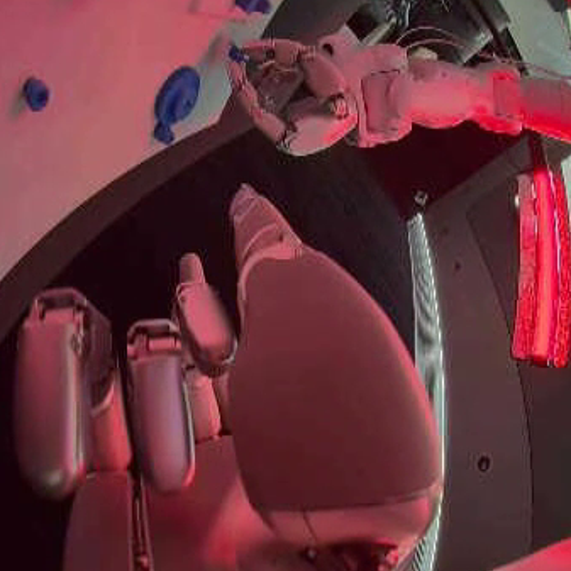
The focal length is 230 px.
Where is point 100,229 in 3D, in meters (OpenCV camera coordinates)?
(-0.258, -0.068, 0.251)

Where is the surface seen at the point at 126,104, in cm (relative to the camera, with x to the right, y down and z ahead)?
(-13.8, -13.5, 14.9)

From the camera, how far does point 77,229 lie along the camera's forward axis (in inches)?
7.92

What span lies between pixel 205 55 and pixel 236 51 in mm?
35

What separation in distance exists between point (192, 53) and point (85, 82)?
0.121m

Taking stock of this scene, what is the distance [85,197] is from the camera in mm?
170

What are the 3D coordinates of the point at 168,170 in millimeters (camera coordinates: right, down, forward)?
(-197, -163, 342)

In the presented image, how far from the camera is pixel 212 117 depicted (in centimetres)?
33.6

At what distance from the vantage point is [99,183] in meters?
0.180

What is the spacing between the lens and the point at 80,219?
20.0cm

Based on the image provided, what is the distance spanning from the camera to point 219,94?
292 mm

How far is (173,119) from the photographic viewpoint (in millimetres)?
212

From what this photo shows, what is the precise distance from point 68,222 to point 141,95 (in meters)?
0.143

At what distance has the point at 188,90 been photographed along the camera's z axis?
200mm

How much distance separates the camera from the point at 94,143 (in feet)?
0.463
